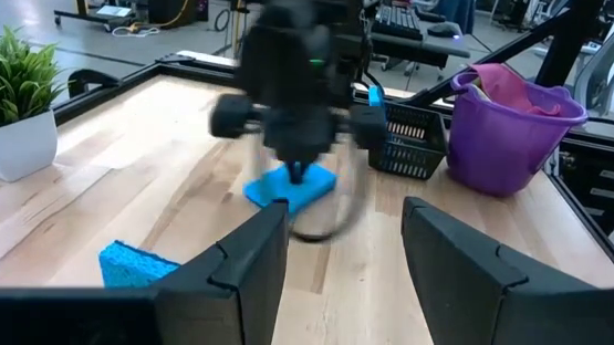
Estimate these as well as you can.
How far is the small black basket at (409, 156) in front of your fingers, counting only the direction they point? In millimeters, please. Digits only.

358

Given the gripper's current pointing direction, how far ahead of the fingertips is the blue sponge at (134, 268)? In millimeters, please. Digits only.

99

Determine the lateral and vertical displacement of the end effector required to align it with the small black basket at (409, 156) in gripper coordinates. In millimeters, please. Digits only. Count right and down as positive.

(115, 120)

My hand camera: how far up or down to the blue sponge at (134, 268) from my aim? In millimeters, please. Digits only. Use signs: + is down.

100

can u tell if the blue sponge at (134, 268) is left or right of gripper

left

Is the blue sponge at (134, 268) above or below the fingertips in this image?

below

